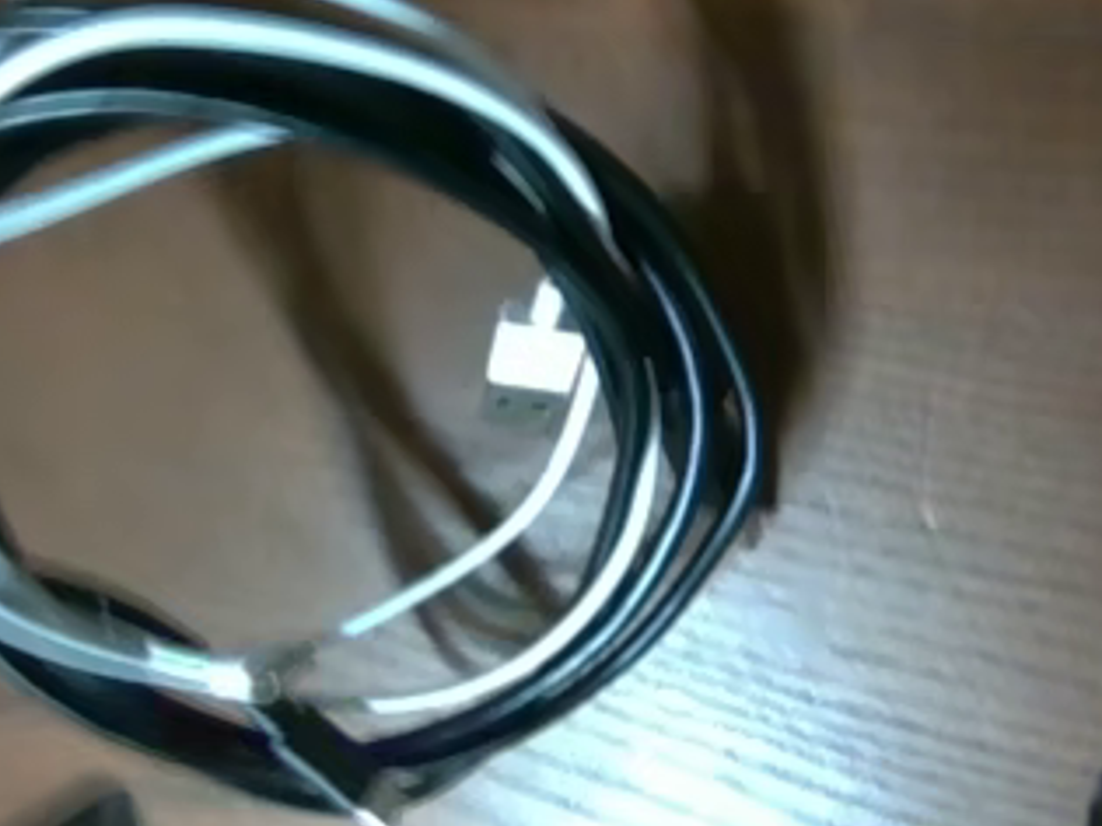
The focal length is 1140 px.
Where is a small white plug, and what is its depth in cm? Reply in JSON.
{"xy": [537, 358], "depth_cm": 21.8}
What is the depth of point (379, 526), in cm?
23.8
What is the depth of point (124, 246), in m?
0.244
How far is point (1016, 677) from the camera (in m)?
0.202
